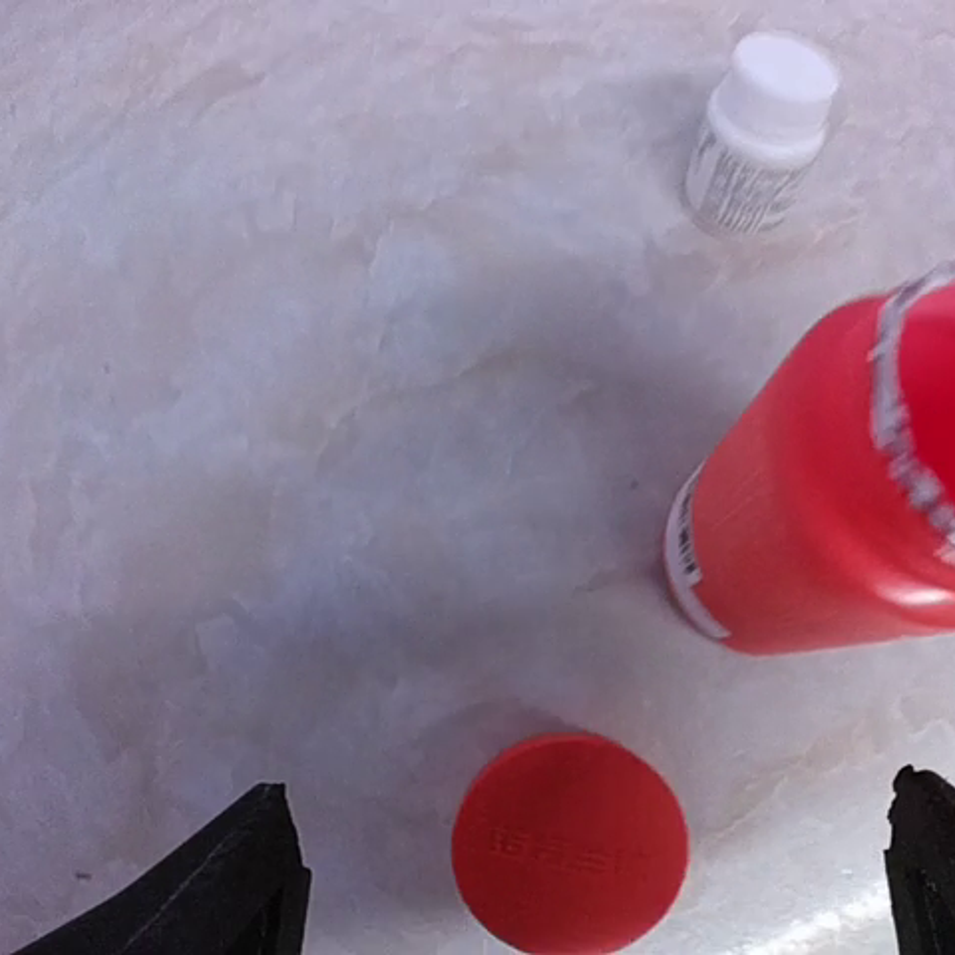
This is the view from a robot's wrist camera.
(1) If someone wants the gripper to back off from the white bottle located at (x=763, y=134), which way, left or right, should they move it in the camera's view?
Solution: left
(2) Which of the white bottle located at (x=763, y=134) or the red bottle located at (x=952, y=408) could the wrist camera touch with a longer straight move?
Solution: the white bottle
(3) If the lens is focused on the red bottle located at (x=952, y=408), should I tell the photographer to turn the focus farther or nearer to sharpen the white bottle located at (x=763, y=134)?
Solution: farther
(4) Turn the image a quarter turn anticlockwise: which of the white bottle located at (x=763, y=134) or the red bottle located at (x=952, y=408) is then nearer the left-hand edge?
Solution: the white bottle
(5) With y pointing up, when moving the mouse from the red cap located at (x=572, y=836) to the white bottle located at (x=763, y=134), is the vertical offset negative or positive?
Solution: positive
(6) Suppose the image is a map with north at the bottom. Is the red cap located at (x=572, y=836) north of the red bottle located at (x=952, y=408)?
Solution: yes
